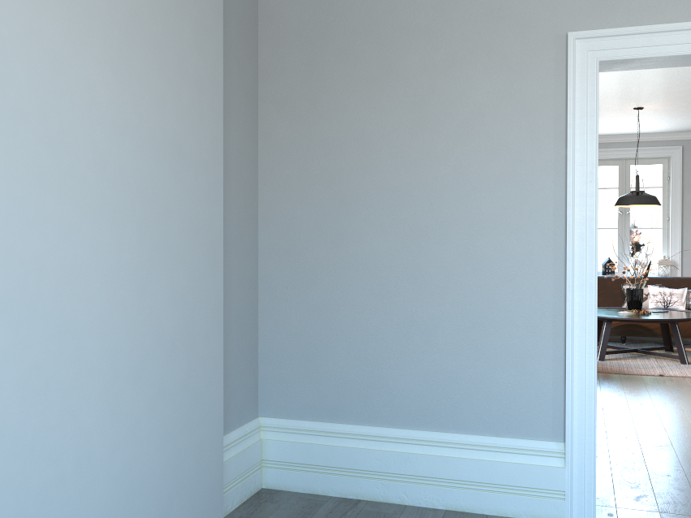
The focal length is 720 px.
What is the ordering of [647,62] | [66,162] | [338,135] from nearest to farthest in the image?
[66,162] < [647,62] < [338,135]

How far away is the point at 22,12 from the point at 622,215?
9.41 metres

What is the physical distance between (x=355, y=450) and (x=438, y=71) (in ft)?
6.16

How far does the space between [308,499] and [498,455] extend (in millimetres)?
949

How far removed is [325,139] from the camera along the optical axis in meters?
3.61

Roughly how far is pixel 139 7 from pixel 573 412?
244 centimetres

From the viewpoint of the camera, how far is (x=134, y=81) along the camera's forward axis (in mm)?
2215

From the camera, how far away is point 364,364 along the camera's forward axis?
11.7ft

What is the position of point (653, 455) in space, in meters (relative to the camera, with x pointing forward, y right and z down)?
(4.28, 1.82, 1.17)

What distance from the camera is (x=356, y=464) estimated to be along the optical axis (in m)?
3.55

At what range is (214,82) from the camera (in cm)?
270

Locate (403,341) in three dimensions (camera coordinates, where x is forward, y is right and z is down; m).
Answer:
(3.50, 0.28, 0.40)

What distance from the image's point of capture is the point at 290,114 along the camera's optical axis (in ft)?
12.0

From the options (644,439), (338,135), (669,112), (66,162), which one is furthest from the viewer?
(669,112)

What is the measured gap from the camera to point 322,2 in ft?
11.8

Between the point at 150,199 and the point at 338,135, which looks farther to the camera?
the point at 338,135

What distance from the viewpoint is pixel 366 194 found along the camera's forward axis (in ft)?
11.6

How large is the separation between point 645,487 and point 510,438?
0.93 metres

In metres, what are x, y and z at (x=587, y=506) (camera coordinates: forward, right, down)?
(3.24, 1.09, 1.11)

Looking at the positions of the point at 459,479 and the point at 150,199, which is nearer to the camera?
the point at 150,199

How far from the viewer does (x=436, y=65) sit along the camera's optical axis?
3425mm

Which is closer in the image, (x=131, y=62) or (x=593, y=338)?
(x=131, y=62)

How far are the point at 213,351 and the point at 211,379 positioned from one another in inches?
4.2
